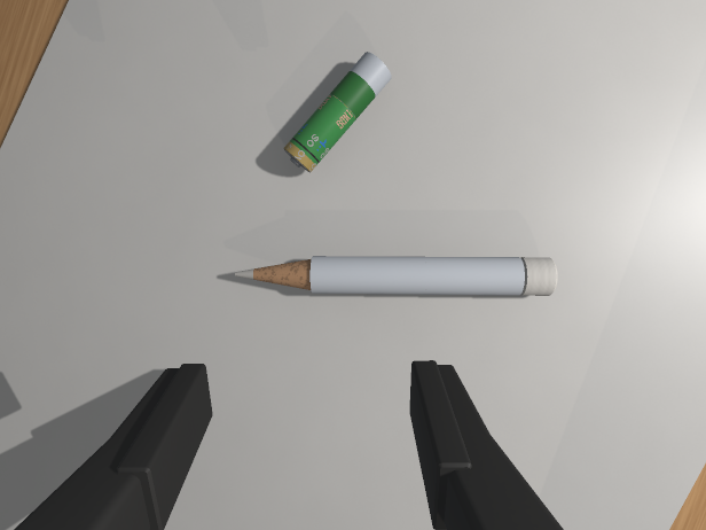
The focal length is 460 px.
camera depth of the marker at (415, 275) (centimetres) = 17.4
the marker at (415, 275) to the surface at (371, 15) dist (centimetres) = 10.9
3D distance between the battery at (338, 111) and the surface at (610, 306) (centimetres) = 13.4
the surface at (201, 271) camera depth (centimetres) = 19.3
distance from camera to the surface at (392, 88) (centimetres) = 18.9
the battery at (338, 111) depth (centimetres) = 17.6
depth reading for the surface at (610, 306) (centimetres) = 18.5
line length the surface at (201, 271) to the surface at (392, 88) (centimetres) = 11.1
